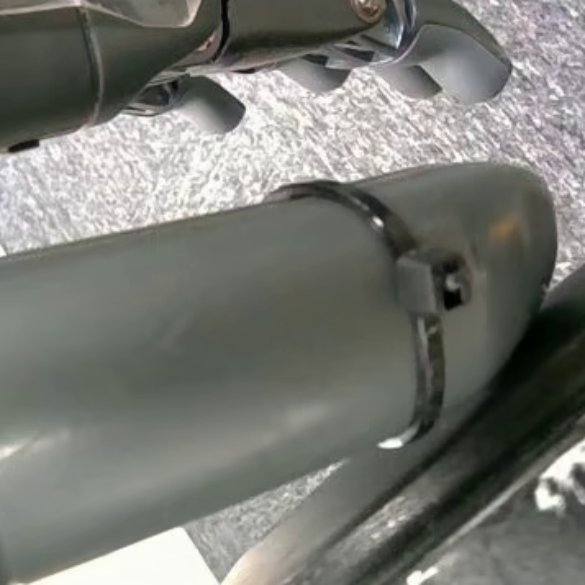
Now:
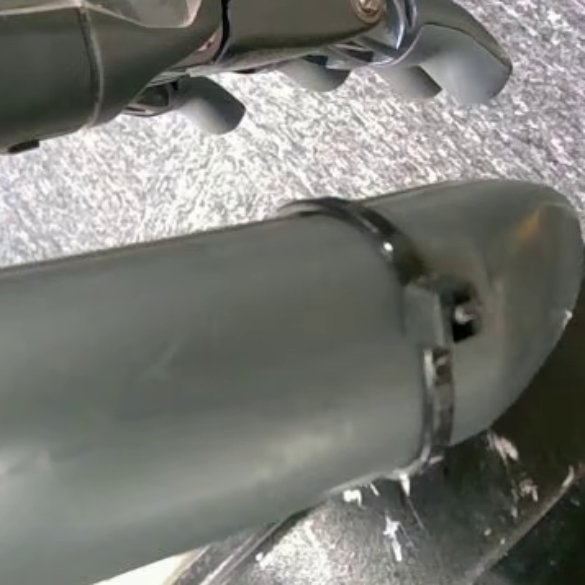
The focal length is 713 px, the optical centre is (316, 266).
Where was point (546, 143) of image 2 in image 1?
[580, 130]
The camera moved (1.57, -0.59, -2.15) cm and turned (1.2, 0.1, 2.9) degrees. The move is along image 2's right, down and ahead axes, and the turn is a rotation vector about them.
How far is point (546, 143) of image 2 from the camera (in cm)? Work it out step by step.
Match in image 1: (580, 130)
Lens distortion: small
With the camera's turn undone = (580, 130) rotated by (-1.2, -0.1, -2.9) degrees = (571, 132)
Shift in x = 571 - 546 = 25 px
Pixels from centre = 571 - 316 = 255 px
Depth = (focal length * move right - pixels from centre * move ahead) / shift = (713 * 1.57 - 255 * (-2.15)) / 25 = (1119.41 - (-548.25)) / 25 = 1667.66 / 25 = 66.7 cm
